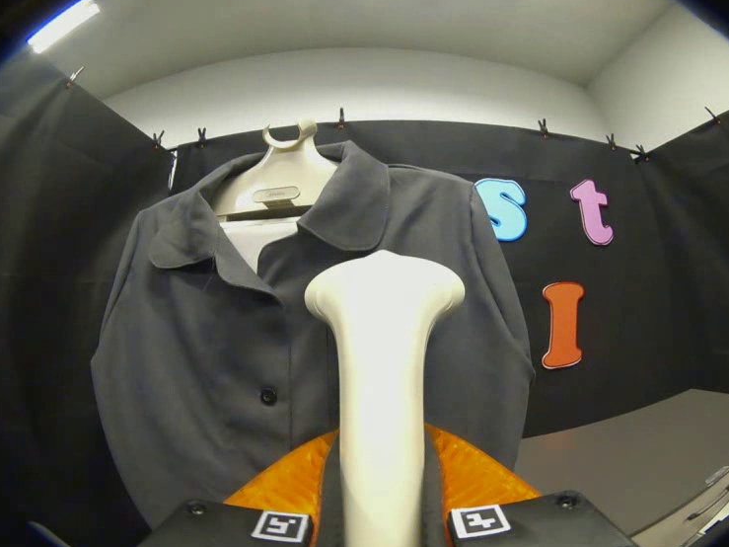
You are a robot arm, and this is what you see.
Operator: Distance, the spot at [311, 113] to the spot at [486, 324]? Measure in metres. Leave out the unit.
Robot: 1.670
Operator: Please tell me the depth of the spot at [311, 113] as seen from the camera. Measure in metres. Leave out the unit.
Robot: 1.512
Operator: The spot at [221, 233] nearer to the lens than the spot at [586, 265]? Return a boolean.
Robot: True
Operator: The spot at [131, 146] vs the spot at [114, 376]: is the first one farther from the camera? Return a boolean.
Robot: True
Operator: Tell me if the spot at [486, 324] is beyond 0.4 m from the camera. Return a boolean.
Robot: False
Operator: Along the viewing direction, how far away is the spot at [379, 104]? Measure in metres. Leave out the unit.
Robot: 1.543
